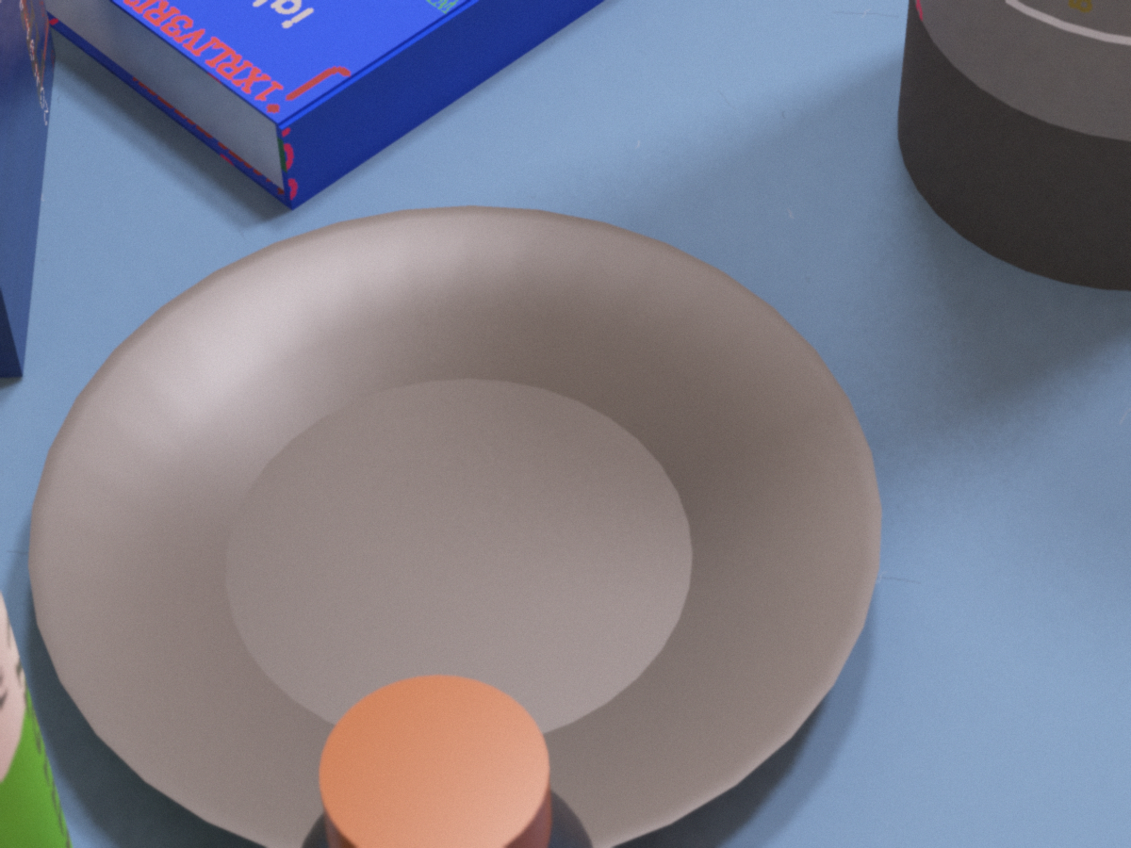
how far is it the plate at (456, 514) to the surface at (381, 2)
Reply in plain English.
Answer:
That's roughly 120 millimetres.
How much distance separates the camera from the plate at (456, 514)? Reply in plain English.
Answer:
Looks like 513 millimetres.
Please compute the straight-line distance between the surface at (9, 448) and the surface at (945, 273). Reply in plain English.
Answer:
It comes to 183 millimetres.
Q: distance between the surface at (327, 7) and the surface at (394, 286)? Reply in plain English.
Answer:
70 millimetres
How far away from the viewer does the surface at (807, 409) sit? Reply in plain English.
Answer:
I'd estimate 512 millimetres.
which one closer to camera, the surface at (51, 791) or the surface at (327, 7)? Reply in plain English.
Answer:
Closer: the surface at (51, 791)
